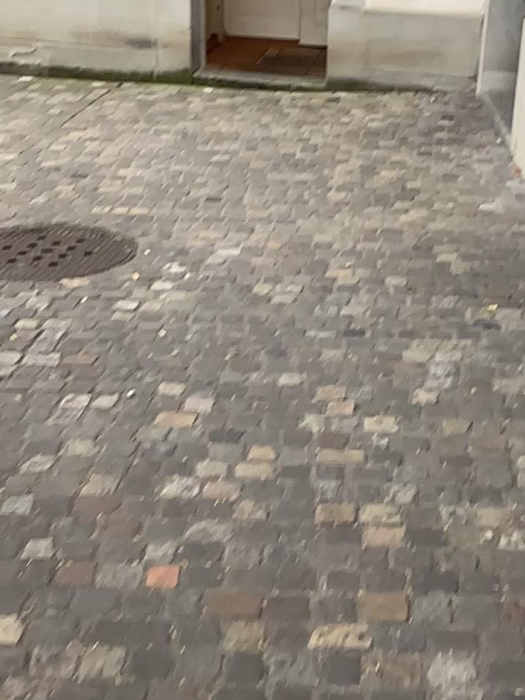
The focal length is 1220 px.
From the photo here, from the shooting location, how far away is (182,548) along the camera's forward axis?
2836 mm

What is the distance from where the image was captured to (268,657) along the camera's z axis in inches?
96.9

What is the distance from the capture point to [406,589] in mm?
2659

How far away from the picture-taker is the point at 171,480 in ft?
10.3

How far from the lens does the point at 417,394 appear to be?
357 cm

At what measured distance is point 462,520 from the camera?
9.57 ft

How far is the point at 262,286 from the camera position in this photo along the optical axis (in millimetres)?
4413

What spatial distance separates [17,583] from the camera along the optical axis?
8.89 ft
